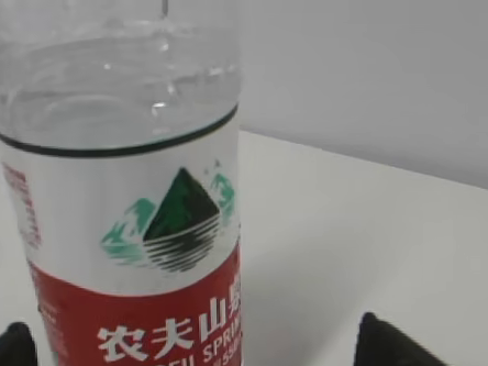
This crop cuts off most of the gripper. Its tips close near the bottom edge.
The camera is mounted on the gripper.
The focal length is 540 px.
So if I just push forward from here, do I pass within 3 cm of the bottle seen at [112, 93]? Return JSON.
=> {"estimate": false}
If the gripper moves 3.2 cm in the direction it points, is it still short of the bottle seen at [112, 93], or not? Return JSON.
=> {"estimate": false}
